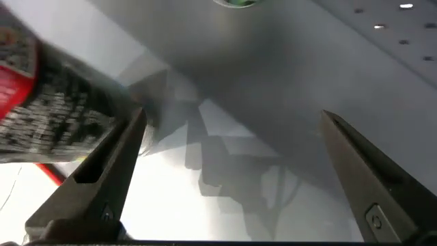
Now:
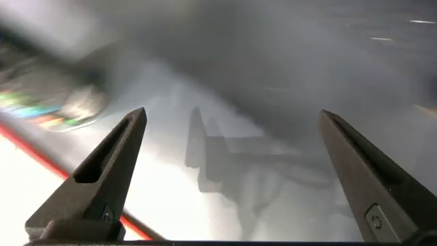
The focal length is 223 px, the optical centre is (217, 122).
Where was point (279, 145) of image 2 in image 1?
[333, 202]
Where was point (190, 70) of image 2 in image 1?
[239, 99]
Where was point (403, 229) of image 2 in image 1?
on the gripper
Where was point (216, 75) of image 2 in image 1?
[269, 109]
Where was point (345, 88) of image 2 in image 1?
[418, 142]
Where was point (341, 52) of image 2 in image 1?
[419, 98]
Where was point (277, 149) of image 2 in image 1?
[330, 207]
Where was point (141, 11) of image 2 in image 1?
[191, 23]
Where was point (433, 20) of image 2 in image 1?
out of view
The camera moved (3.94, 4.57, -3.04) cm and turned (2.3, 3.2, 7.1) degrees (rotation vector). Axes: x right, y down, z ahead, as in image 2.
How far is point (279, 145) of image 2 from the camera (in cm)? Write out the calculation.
In image 1: (333, 202)
Lens distortion: small
Without the rotation = (333, 202) rotated by (-2.3, -3.2, -7.1) degrees = (328, 196)
Parallax in y = 196 - 145 = 51 px
Pixels from centre = 196 - 122 = 74 px
Depth = (focal length · move down - pixels from centre · move ahead) / parallax = (223 · 4.57 - 74 · (-3.04)) / 51 = (1019.11 - (-224.96)) / 51 = 1244.07 / 51 = 24.4 cm
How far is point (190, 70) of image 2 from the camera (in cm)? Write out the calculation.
In image 1: (239, 99)
Lens distortion: small
Without the rotation = (239, 99) rotated by (-2.3, -3.2, -7.1) degrees = (224, 106)
Parallax in y = 106 - 70 = 36 px
Pixels from centre = 106 - 122 = -16 px
Depth = (focal length · move down - pixels from centre · move ahead) / parallax = (223 · 4.57 - (-16) · (-3.04)) / 36 = (1019.11 - 48.64) / 36 = 970.47 / 36 = 27.0 cm
